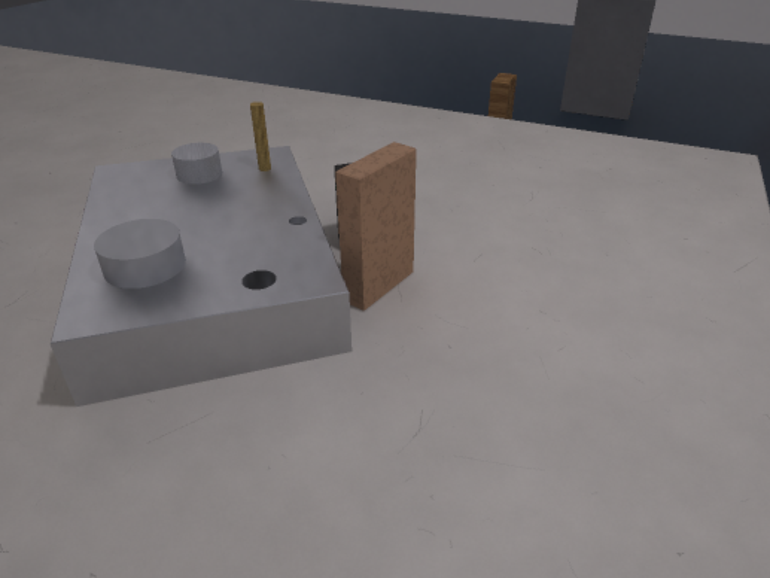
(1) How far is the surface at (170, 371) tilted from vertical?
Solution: 0°
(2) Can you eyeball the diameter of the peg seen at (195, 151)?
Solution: 3 cm
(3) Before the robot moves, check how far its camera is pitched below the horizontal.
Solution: 36°
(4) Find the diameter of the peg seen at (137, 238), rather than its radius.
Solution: 4 cm
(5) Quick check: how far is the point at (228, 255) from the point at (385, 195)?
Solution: 8 cm
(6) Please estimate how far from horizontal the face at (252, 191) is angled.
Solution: 0°
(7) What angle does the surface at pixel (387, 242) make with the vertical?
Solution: 0°
